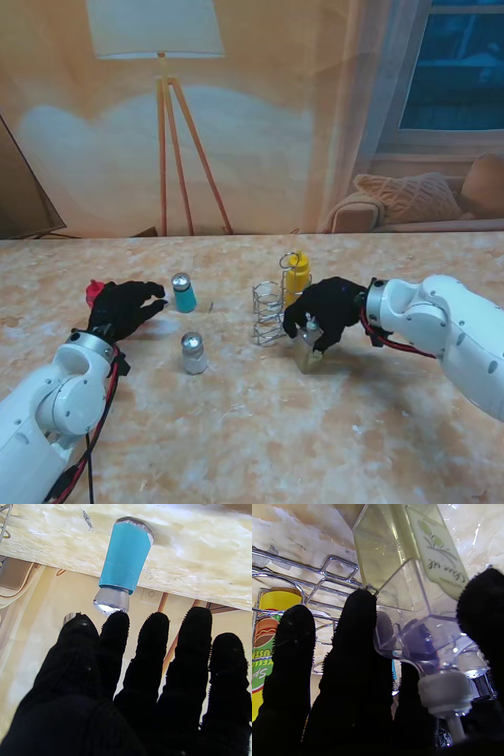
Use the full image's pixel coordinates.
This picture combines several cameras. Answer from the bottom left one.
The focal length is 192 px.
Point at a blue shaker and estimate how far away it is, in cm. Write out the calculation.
Position in the image: (124, 559)
Edge pixels: (104, 562), (141, 572)
Span in the image = √((141 − 104)² + (572 − 562)²) = 38 px
Physical span ≈ 3.8 cm
Distance from the camera = focal length × physical span ÷ span in the image = 192 × 3.8 ÷ 38 = 19.2 cm
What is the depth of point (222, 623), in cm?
38.3
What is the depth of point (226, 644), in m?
0.115
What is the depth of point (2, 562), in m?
0.553
